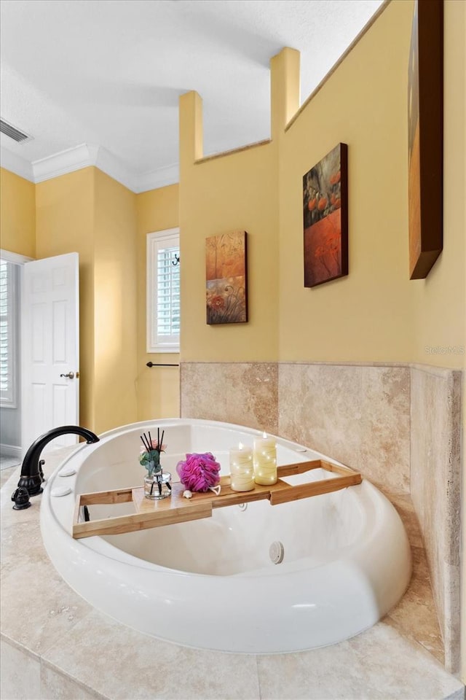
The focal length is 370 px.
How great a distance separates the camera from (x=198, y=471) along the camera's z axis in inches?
39.6

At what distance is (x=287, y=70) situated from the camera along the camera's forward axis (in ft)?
6.90

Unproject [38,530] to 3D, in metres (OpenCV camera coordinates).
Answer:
(-0.53, 0.49, 1.01)

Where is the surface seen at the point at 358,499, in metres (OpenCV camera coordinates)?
(0.36, 0.43, 1.07)

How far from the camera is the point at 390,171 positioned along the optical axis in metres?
1.29

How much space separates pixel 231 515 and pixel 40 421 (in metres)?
2.36

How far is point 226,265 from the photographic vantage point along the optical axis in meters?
2.24

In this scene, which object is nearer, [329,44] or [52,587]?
[52,587]

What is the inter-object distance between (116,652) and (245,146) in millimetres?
2354

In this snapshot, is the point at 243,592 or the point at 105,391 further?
the point at 105,391

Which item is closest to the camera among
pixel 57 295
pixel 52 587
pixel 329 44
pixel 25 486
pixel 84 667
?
pixel 84 667

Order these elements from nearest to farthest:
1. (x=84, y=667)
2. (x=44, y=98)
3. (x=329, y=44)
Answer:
(x=84, y=667) < (x=329, y=44) < (x=44, y=98)

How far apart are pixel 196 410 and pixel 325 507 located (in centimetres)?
128

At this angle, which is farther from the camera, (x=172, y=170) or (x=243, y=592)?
(x=172, y=170)

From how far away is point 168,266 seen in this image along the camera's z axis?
11.5ft

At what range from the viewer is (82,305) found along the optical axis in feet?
10.6

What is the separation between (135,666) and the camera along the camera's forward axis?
59 cm

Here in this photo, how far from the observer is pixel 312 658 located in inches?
24.1

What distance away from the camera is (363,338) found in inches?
56.9

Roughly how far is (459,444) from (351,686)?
1.33 feet

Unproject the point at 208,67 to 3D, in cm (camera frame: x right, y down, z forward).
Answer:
(-15, -173, 226)

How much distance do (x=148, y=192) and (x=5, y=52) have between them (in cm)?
156

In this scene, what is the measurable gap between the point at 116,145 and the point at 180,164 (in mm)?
1026
